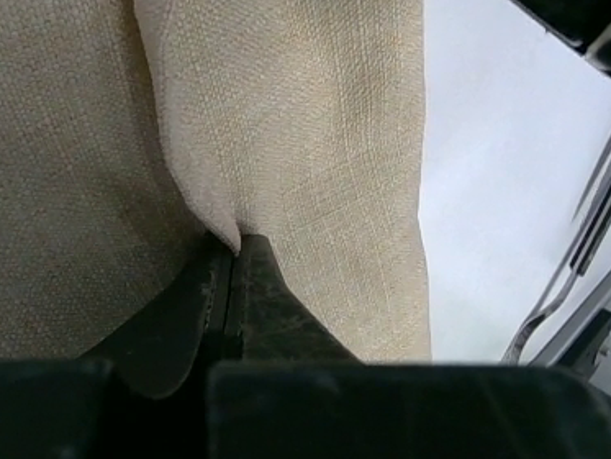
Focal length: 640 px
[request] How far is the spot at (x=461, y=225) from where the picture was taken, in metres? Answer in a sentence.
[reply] From the lens, the spot at (x=461, y=225) is about 0.261 metres away.
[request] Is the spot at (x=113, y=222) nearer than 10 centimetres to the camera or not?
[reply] no
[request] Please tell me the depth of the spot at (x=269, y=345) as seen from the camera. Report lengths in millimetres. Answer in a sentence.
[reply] The distance between the lens and the spot at (x=269, y=345) is 82 millimetres.
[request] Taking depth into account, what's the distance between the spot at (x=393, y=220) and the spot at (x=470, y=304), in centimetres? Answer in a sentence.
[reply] The segment joining the spot at (x=393, y=220) and the spot at (x=470, y=304) has a length of 13.3 centimetres.
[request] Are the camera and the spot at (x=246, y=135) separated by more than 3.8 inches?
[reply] yes
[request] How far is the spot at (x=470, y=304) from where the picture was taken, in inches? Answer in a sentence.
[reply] The z-distance from the camera to the spot at (x=470, y=304) is 12.1 inches.
